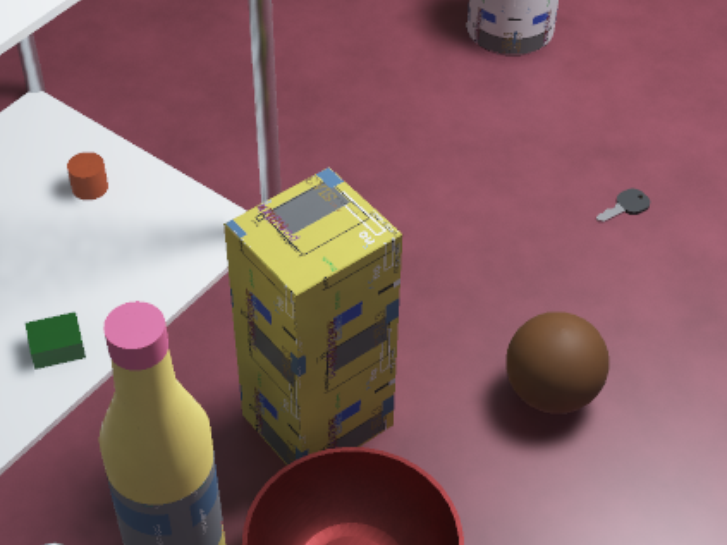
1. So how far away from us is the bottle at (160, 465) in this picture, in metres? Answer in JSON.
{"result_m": 0.696}
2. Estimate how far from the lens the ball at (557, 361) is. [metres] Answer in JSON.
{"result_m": 0.854}
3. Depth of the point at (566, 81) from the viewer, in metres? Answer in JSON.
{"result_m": 1.124}
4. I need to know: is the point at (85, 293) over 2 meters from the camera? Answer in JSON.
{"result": false}
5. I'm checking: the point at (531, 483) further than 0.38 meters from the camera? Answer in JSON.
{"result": true}
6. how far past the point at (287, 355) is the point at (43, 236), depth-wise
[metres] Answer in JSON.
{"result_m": 0.222}
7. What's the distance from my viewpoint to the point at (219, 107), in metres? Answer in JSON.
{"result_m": 1.099}
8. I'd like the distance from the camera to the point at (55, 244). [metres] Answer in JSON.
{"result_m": 0.989}
